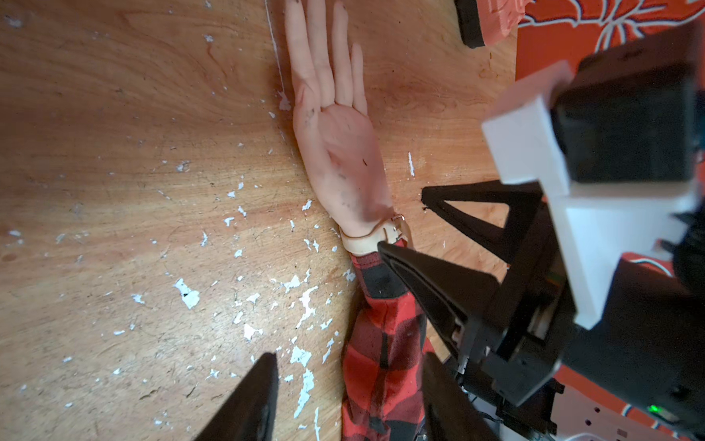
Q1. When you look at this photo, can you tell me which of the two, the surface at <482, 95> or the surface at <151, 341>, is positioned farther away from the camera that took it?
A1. surface at <482, 95>

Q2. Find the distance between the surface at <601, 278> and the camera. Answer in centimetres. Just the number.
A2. 10.4

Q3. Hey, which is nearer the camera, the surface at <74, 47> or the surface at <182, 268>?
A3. surface at <74, 47>

